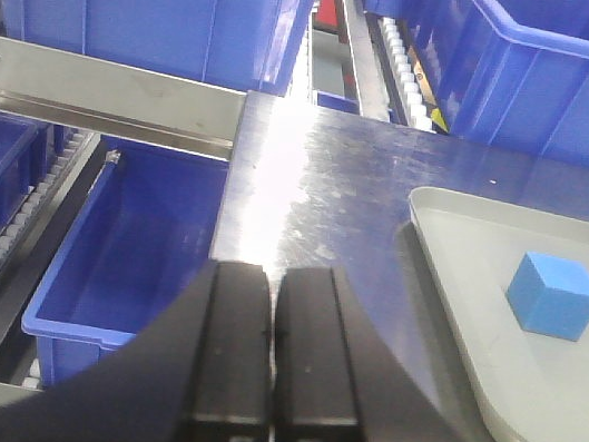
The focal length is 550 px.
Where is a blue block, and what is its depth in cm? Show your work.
Pixel: (553, 296)
Edge pixels: (545, 334), (563, 260)
Size in pixels = √((563 - 545)² + (334 - 260)²) = 76 px
Physical size ≈ 4.5 cm
Distance = focal length · physical size / size in pixels = 550 · 4.5 / 76 = 32.6 cm
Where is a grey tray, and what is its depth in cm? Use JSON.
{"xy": [553, 396], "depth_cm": 28.5}
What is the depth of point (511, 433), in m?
0.239
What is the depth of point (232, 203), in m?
0.386
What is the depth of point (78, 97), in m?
0.618
